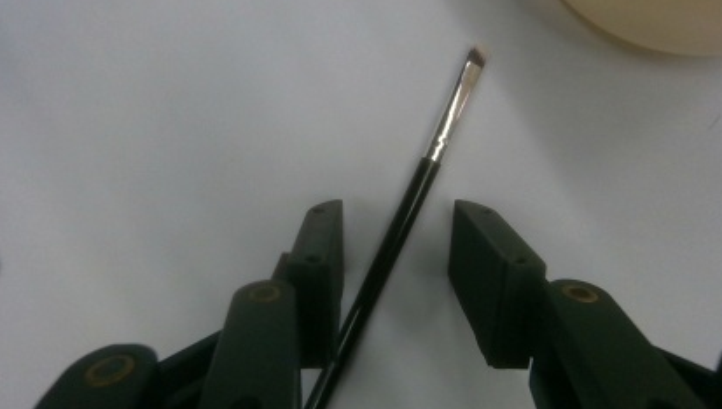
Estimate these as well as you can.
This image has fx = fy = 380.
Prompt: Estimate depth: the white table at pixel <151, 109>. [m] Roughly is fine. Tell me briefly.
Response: I'd estimate 0.12 meters.

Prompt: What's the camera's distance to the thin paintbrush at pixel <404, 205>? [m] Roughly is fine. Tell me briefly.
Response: 0.11 meters, roughly.

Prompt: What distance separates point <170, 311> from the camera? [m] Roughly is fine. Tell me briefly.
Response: Somewhere near 0.12 meters.

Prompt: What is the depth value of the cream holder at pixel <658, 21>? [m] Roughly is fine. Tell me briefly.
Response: About 0.09 meters.

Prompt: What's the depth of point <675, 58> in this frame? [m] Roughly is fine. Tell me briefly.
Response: Around 0.11 meters.

